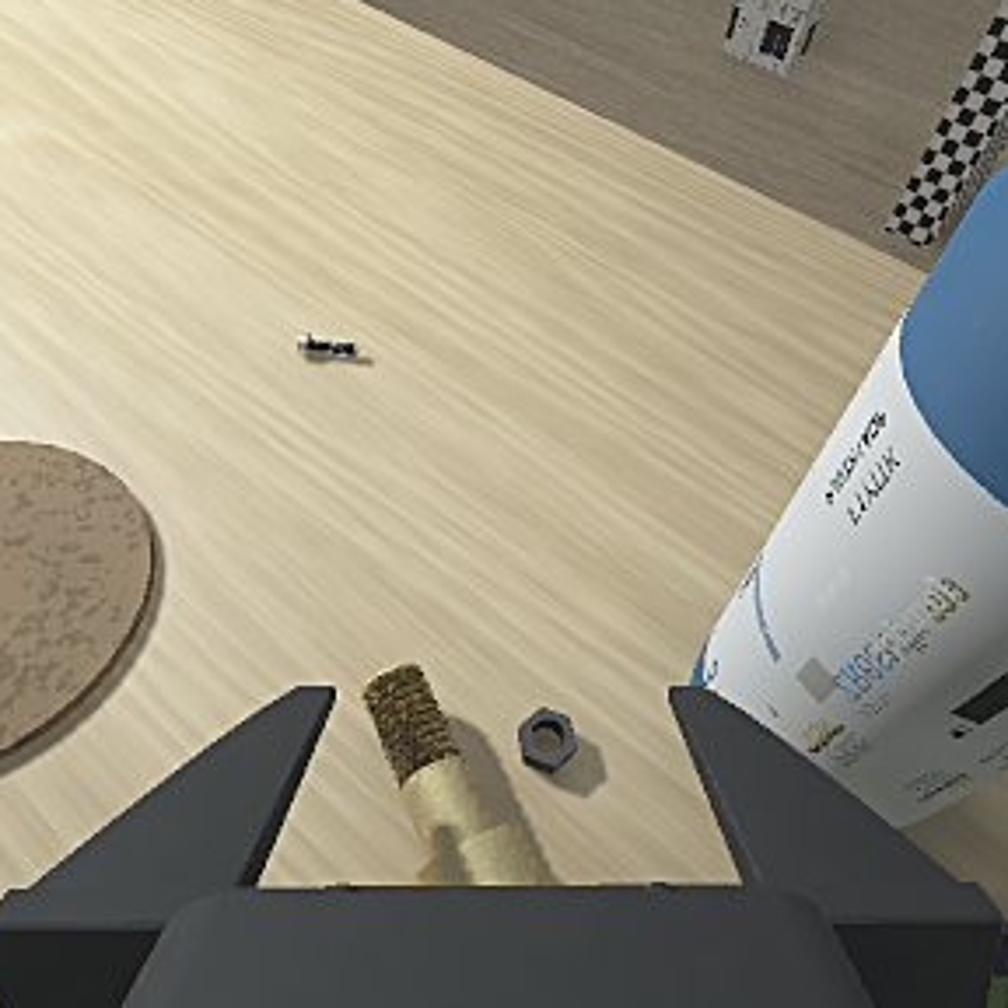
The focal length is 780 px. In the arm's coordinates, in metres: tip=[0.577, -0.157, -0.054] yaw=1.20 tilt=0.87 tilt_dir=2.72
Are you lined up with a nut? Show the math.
Nut: pixel (554, 726)
Going straight down, the gripper lands at: (491, 763)
Offset right in the picture ≈ 0.016 m
Offset up in the picture ≈ 0.008 m
Picture right, in the arm's axes = (cos(yaw), sin(yaw)) = (cos(1.20), sin(1.20)) = (0.362, 0.932)
Picture up, in the arm's axes = (-sin(yaw), cos(yaw)) = (-0.932, 0.362)
Move = offset right × picture right + offset up × picture up = 0.016 × (0.362, 0.932) + 0.008 × (-0.932, 0.362) = (-0.002, 0.018) m
Goal = tip + move = (0.577, -0.157) + (-0.002, 0.018) = (0.575, -0.139) m
Length of the move = √((-0.002)² + 0.018²) = 0.018 m
Lined up (within 0.02 m)? 0.018 < 0.02, so yes
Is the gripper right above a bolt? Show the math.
Bolt: pixel (442, 789)
Going straight down, the gripper lands at: (491, 763)
Offset right in the picture ≈ -0.011 m
Offset up in the picture ≈ -0.012 m
Picture right, in the arm's axes = (cos(yaw), sin(yaw)) = (cos(1.20), sin(1.20)) = (0.362, 0.932)
Picture up, in the arm's axes = (-sin(yaw), cos(yaw)) = (-0.932, 0.362)
Move = offset right × picture right + offset up × picture up = -0.011 × (0.362, 0.932) + (-0.012) × (-0.932, 0.362) = (0.007, -0.015) m
Goal = tip + move = (0.577, -0.157) + (0.007, -0.015) = (0.584, -0.172) m
Length of the move = √(0.007² + (-0.015)²) = 0.017 m
Lined up (within 0.02 m)? 0.017 < 0.02, so yes
